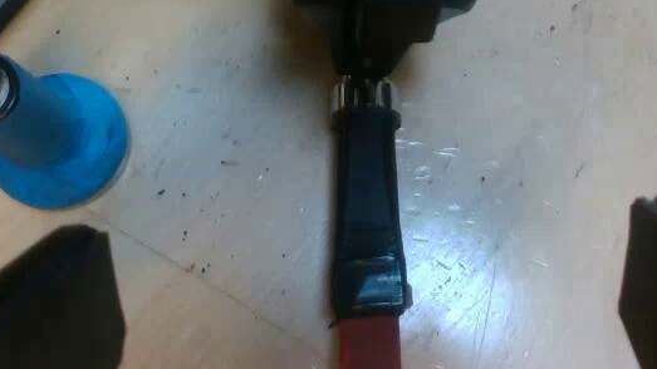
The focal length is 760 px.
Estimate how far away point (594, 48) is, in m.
0.302
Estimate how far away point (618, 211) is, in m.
0.282
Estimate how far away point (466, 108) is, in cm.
29.4
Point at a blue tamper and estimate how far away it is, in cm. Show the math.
Position in the image: (48, 142)
Opposite edges: (13, 197), (47, 74)
Span in pixels = sqrt((47 - 13)^2 + (197 - 74)^2) = 128 px
Actual span ≈ 4.5 cm
Depth = focal length * actual span / span in pixels = 760 * 4.5 / 128 = 26.7 cm
